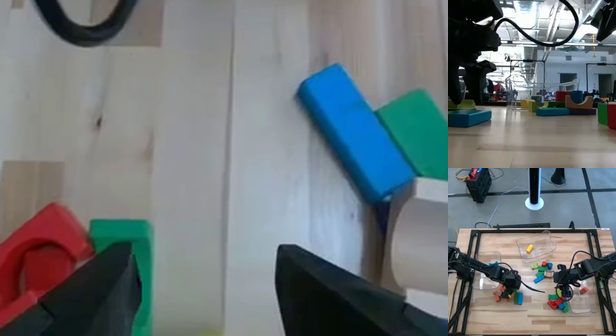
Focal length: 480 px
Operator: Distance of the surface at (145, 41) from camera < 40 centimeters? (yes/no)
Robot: yes
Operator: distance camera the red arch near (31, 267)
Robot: 23.9 centimeters
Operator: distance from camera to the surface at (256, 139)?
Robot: 27.7 centimeters
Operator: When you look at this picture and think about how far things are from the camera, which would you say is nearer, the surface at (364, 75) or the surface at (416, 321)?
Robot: the surface at (416, 321)
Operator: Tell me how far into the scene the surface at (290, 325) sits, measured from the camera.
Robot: 9.8 centimeters
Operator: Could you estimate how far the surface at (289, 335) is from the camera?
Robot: 9.9 centimeters
